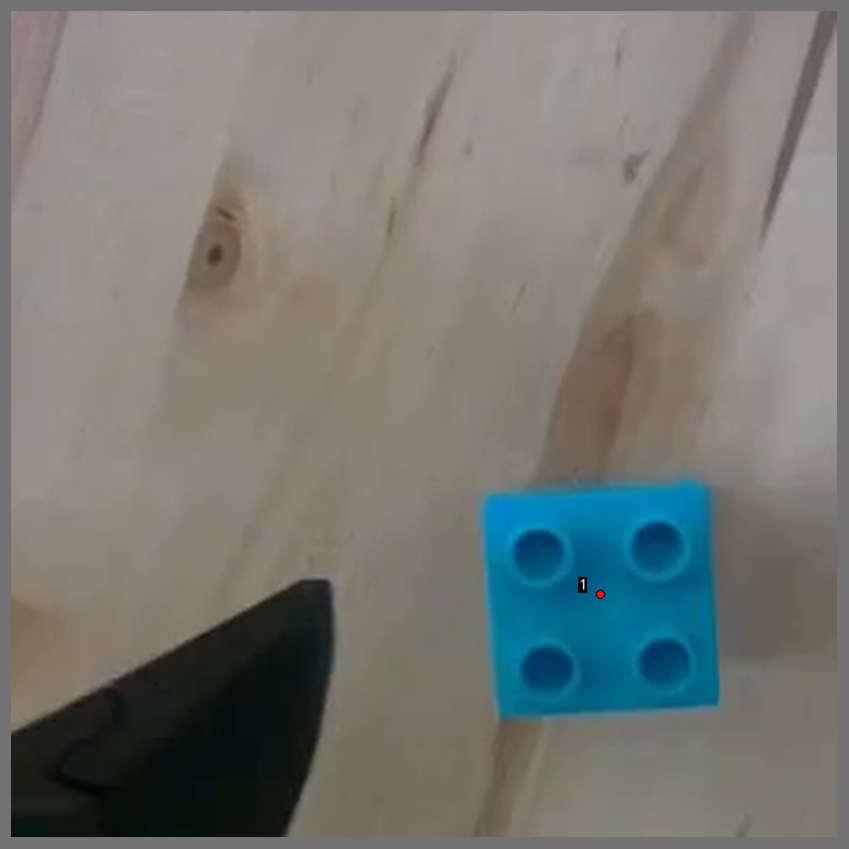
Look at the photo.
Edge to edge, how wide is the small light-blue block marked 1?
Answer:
I'd estimate 3.1 centimeters.
